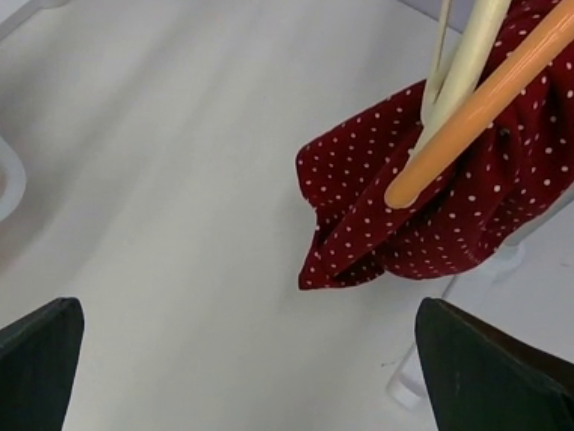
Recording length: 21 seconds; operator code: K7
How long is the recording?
The recording is 21 seconds long.
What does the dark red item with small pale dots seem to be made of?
Fabric
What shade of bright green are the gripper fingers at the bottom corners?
They aren't green; they're black.
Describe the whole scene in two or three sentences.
A dark red item with small white dots is at the upper right, with an orange-tan rod and cream-coloured rod-like pieces in front of it. Behind is a plain, pale surface with some white parts near the edges. Two dark gripper fingers reach in from the bottom corners.
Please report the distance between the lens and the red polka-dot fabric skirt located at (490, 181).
around 28.1cm
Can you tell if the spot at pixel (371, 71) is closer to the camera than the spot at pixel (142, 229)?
no
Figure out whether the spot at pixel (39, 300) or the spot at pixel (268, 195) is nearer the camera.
the spot at pixel (39, 300)
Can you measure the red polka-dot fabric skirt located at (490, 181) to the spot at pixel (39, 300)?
around 38.5cm
